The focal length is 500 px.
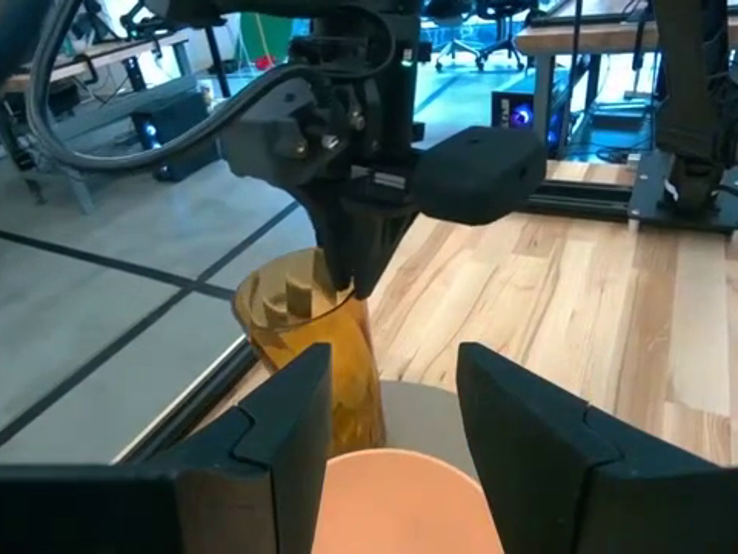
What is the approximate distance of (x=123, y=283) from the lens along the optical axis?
93.13 inches

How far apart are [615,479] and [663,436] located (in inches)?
15.70

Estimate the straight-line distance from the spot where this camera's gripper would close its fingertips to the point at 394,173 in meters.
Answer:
0.171

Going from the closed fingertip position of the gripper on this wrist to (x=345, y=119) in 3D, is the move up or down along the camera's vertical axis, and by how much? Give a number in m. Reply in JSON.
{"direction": "up", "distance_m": 0.099}

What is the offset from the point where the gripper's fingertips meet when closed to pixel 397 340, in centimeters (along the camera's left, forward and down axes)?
(-2.2, 40.7, 4.6)

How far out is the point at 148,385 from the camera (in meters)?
1.738

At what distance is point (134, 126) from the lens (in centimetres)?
329.2

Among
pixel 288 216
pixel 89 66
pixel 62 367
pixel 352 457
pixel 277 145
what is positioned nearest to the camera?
pixel 277 145

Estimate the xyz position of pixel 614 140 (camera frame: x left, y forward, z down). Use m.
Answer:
(-1.312, 2.712, -0.730)

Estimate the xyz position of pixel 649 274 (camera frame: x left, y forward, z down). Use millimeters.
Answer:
(-308, 556, -2)

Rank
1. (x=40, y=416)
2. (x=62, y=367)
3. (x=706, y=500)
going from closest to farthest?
(x=706, y=500) < (x=40, y=416) < (x=62, y=367)

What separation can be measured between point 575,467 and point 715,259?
618mm

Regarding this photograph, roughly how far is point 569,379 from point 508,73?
15.004ft

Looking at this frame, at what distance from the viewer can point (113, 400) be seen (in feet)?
5.551

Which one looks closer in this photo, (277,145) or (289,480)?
(289,480)

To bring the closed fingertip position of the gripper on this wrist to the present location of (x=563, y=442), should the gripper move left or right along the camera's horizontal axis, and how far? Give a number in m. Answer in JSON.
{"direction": "right", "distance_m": 0.019}

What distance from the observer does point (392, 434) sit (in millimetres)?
416

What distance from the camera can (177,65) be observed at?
361.9 cm

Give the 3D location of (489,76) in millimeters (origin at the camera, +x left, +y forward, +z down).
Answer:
(-1069, 4480, -1787)

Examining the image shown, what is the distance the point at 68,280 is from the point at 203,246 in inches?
27.10

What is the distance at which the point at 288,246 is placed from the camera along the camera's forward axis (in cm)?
245.7

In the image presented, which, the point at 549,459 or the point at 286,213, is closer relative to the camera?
the point at 549,459

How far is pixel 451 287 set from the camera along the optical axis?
1.915 feet

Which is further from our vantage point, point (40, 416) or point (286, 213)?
point (286, 213)

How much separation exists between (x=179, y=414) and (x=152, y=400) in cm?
137.8

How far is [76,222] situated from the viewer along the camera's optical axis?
3.055m

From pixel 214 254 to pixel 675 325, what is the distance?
2.282 metres
